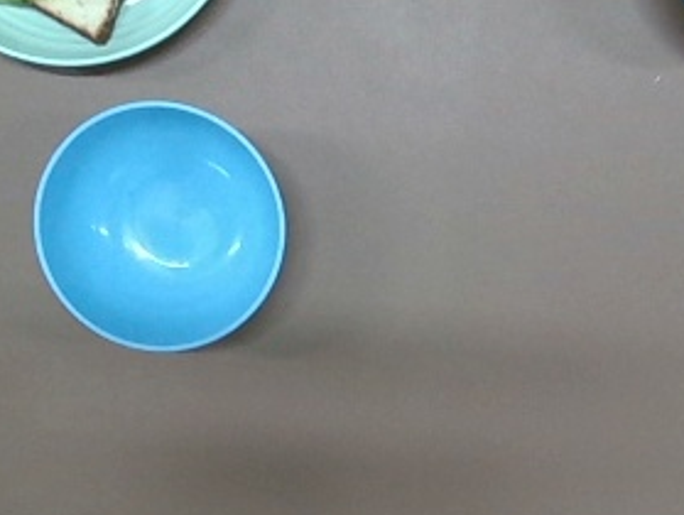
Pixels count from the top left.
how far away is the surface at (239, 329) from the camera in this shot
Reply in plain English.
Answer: From the lens, the surface at (239, 329) is about 57.4 centimetres away.
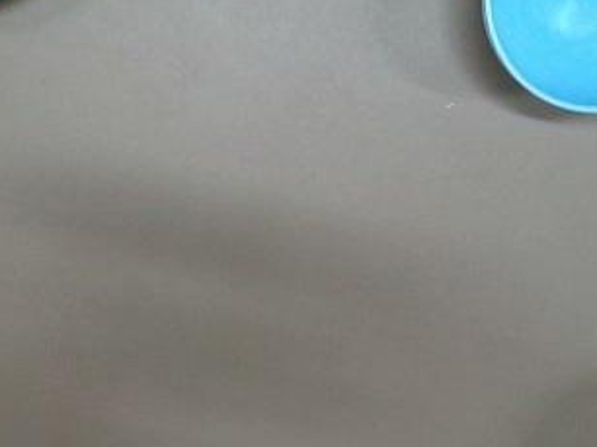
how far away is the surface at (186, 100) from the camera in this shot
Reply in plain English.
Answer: From the lens, the surface at (186, 100) is about 48.4 centimetres away.
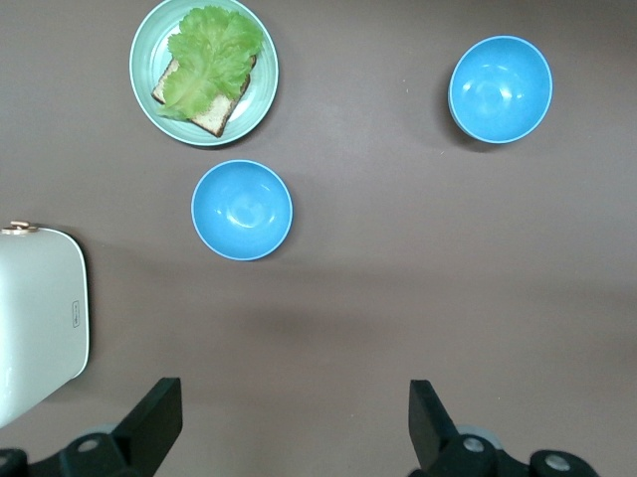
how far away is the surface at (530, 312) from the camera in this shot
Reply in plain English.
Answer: From the lens, the surface at (530, 312) is about 59.2 centimetres away.
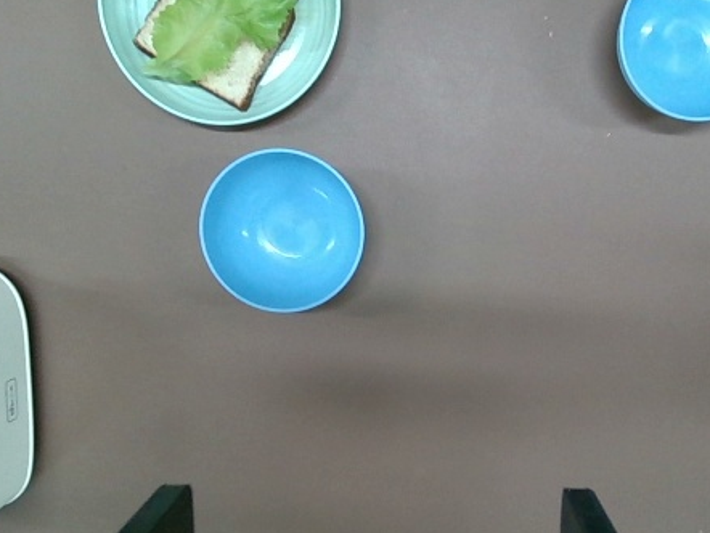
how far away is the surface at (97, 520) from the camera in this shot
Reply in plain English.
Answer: From the lens, the surface at (97, 520) is about 63.0 centimetres away.
